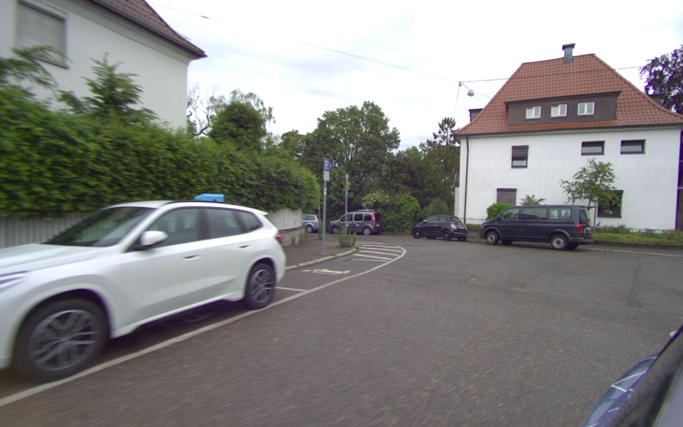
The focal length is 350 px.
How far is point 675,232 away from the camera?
18.7m

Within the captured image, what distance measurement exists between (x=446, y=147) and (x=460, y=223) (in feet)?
135

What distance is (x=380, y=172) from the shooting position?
36.1m

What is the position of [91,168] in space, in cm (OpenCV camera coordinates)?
(-505, -88, 711)

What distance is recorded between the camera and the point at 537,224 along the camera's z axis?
1643 cm

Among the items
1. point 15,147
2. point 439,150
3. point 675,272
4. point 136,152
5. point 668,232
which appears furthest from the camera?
point 439,150

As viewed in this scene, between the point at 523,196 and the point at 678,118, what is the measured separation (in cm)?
866

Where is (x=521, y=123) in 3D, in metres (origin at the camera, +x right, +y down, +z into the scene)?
(11.95, -5.78, 23.60)

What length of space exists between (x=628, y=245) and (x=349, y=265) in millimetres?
15213

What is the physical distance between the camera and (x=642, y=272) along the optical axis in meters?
9.22

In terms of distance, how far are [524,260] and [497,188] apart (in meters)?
14.7

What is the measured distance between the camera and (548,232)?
53.0 ft

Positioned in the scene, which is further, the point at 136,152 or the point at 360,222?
the point at 360,222

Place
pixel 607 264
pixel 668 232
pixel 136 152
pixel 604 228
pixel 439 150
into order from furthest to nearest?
pixel 439 150 → pixel 604 228 → pixel 668 232 → pixel 607 264 → pixel 136 152

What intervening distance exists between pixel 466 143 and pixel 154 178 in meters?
21.8

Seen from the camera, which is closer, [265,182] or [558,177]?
[265,182]

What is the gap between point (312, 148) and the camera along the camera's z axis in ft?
105

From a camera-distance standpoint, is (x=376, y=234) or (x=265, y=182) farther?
(x=376, y=234)

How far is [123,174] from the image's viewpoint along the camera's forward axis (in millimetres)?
7667

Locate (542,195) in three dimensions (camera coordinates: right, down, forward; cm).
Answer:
(1306, -110, 2323)

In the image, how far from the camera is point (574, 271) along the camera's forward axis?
29.6 feet

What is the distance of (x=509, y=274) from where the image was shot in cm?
846

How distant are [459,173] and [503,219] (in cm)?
1378
